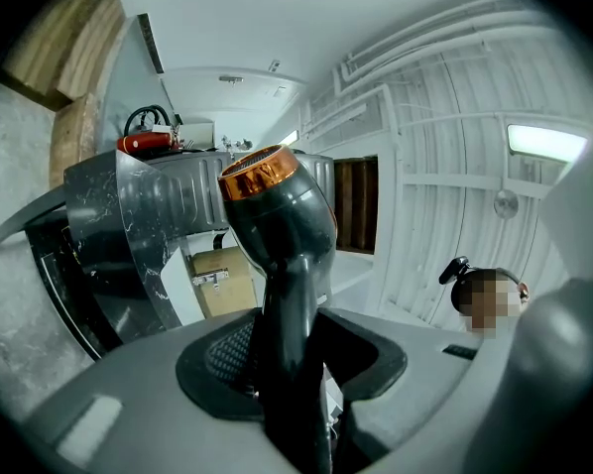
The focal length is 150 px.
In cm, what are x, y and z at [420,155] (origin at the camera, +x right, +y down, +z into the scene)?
(136.6, -89.8, 125.1)

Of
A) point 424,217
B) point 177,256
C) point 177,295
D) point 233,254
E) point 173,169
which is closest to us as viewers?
point 177,295

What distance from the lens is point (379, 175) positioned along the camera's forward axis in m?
1.546

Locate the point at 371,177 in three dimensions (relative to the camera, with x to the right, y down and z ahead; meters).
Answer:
(0.987, -0.779, 1.788)

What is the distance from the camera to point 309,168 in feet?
3.737

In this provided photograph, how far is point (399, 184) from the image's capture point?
1.372 metres

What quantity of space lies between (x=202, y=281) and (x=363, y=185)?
6.476 ft

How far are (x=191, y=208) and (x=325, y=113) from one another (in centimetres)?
248.7

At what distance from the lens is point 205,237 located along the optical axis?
1.502m

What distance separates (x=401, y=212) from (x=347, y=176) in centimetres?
85.4

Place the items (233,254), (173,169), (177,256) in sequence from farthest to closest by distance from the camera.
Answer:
(233,254) → (173,169) → (177,256)

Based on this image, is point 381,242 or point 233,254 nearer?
point 233,254

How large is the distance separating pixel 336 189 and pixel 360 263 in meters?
1.108

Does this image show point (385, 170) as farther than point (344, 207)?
No

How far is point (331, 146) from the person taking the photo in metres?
2.095

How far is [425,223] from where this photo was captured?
138.7 centimetres

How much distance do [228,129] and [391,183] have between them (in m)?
3.616

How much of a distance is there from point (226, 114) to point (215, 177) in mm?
2700

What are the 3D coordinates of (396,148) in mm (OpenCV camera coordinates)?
(1049, -934, 1277)

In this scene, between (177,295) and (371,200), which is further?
(371,200)

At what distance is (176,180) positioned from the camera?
2.416ft

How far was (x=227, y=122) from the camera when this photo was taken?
8.624ft

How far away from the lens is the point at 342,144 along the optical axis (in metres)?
1.910
